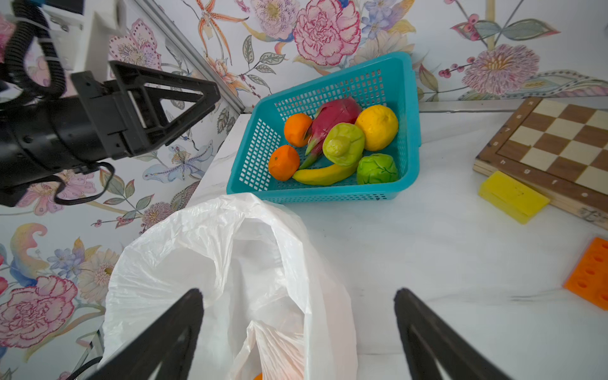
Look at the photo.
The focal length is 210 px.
Operator: Measure the spot at column 124, row 245 to the spot at column 183, row 309, straight line. Measure in cm.
Robot: I'd say 72.9 cm.
Operator: Measure the spot at column 299, row 51 to the spot at column 543, row 344, straight line. Measure in cm.
Robot: I'd say 58.5 cm.
Operator: Measure the spot at column 129, row 134 to the spot at column 344, row 109, straight line. Measure in cm.
Robot: I'd say 34.7 cm.
Operator: The spot at column 299, row 51 is how far from the camera? Measure in cm.
Robot: It's about 50.4 cm away.
Operator: Tell me which of the spot at column 344, row 109 and the spot at column 124, row 245 sits nearer to the lens.
Robot: The spot at column 344, row 109, it seems.
Operator: Figure out whether the spot at column 183, row 309 or the spot at column 129, row 134 is nearer the camera.
Robot: I'd say the spot at column 183, row 309.
Operator: depth of the spot at column 543, row 344
Measure in cm.
Robot: 22.5 cm.
